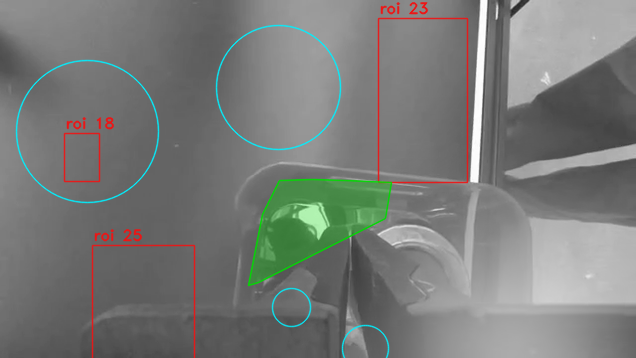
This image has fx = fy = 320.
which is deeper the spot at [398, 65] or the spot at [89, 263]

It would be the spot at [398, 65].

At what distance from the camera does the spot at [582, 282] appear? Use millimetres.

1104mm.

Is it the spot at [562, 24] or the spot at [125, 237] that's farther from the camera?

It's the spot at [562, 24].

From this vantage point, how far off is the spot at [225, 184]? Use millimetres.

The camera is 226mm from the spot at [225, 184].

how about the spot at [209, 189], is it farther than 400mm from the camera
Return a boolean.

False

